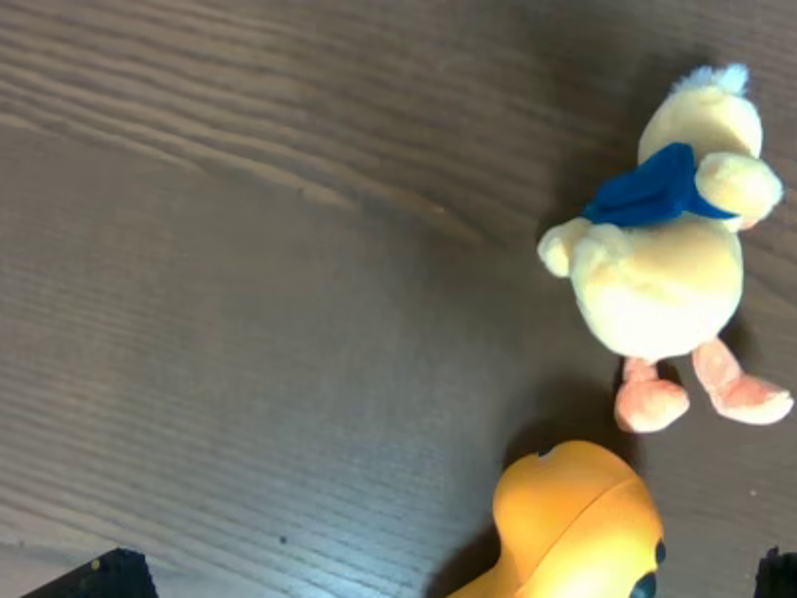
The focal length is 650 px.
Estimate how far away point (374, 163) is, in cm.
30.4
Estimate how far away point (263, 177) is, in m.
0.30
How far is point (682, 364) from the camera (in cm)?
29.8
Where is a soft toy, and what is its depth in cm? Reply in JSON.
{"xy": [648, 259], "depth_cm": 23.9}
